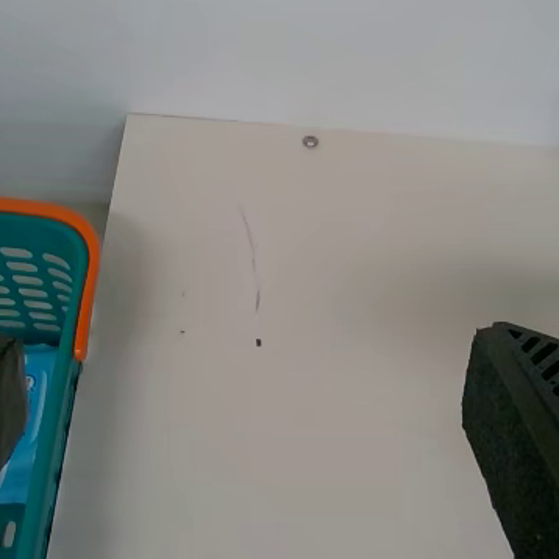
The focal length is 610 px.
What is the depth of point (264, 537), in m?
0.393
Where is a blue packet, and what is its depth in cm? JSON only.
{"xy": [11, 487], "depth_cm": 50.1}
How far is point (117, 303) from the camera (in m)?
0.466
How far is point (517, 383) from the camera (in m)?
0.095
